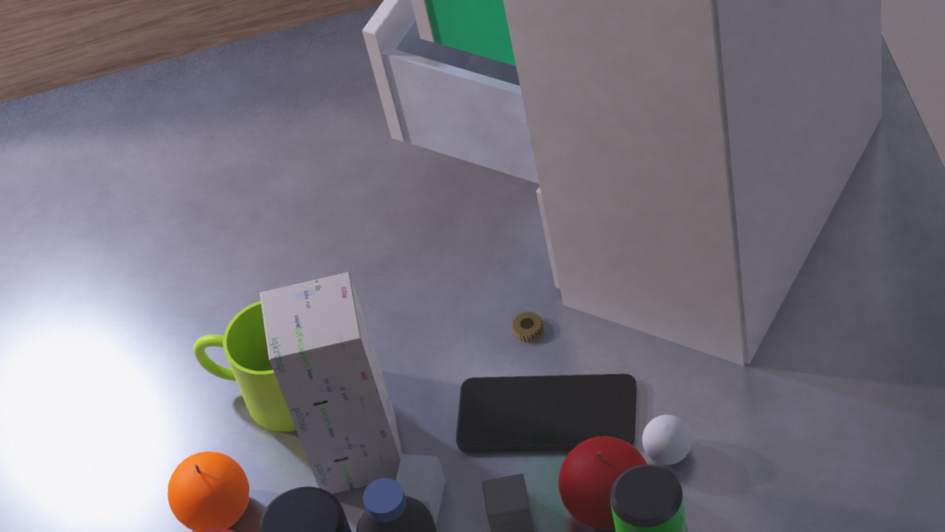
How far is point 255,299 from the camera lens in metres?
1.912

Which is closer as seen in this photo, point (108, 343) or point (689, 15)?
point (689, 15)

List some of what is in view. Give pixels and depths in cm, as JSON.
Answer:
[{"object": "ball", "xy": [667, 440], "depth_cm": 171.4}, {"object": "cube", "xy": [508, 504], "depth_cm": 170.3}]

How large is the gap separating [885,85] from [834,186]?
146mm

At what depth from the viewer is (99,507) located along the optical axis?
1801 mm

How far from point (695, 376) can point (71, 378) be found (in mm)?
545

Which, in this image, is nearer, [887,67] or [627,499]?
[627,499]

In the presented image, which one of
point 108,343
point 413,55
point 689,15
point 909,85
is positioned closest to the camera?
point 689,15

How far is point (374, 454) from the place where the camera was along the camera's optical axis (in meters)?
1.740

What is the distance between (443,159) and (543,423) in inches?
12.48

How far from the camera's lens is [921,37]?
3.154m

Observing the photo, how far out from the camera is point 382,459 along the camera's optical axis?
5.736 ft

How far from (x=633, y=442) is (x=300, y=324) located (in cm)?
30.3

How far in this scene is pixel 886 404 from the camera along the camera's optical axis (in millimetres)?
1746

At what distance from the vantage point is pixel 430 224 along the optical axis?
193.5cm

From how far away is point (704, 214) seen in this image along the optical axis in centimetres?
165.1

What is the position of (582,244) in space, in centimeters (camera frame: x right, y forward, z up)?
(9.0, 176.8, 1.8)

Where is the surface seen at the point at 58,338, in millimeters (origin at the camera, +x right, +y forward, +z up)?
(-368, 1919, -65)
